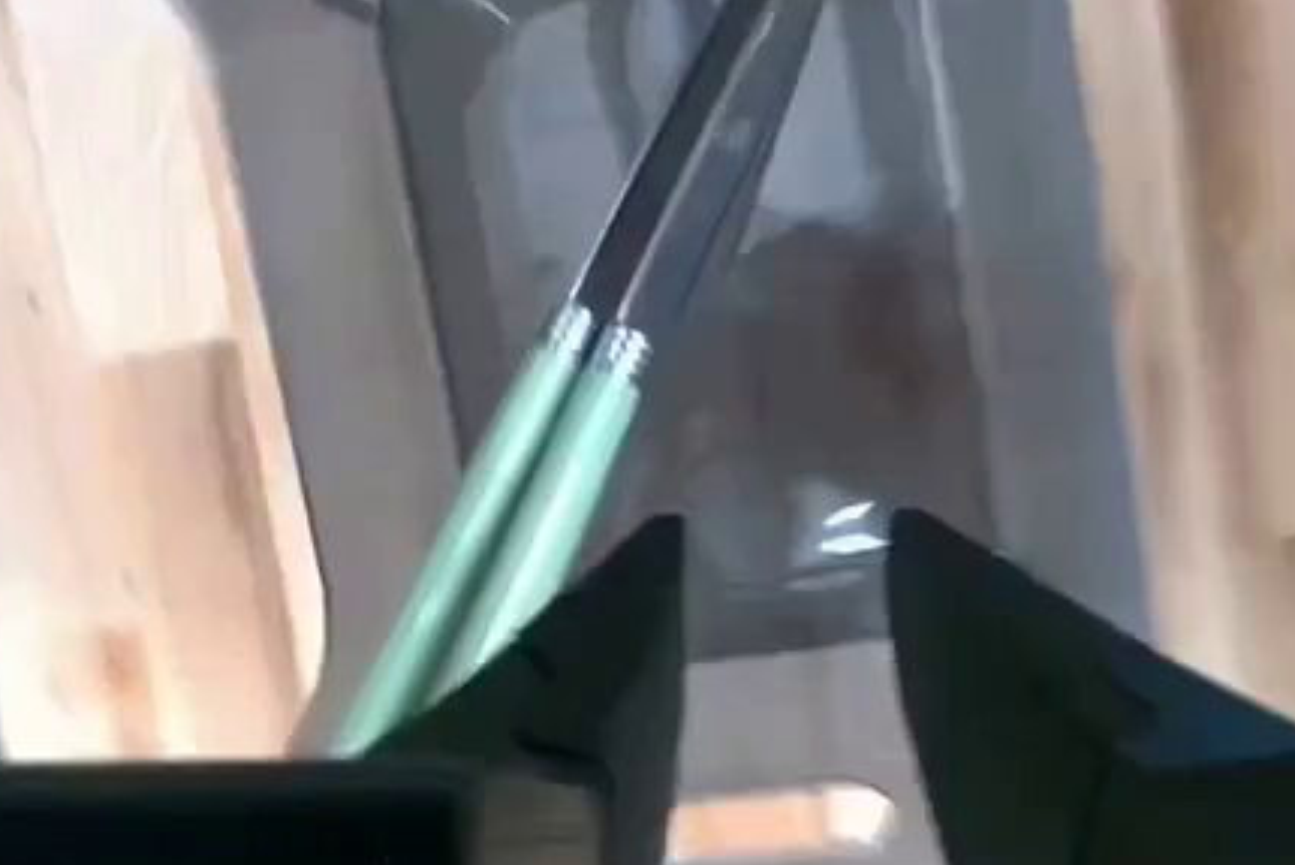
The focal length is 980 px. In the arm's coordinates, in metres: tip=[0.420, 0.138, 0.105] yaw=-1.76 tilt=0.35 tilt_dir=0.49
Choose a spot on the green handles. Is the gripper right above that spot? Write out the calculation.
Green handles: pixel (480, 495)
Going straight down, the gripper lands at: (857, 431)
Offset right in the picture ≈ -0.055 m
Offset up in the picture ≈ -0.003 m
Picture right, in the arm's axes = (cos(yaw), sin(yaw)) = (cos(-1.76), sin(-1.76)) = (-0.188, -0.982)
Picture up, in the arm's axes = (-sin(yaw), cos(yaw)) = (0.982, -0.188)
Move = offset right × picture right + offset up × picture up = -0.055 × (-0.188, -0.982) + (-0.003) × (0.982, -0.188) = (0.007, 0.055) m
Goal = tip + move = (0.420, 0.138) + (0.007, 0.055) = (0.427, 0.193) m
Distance to move = √(0.007² + 0.055²) = 0.055 m
Lined up (within 0.02 m)? 0.055 ≥ 0.02, so no
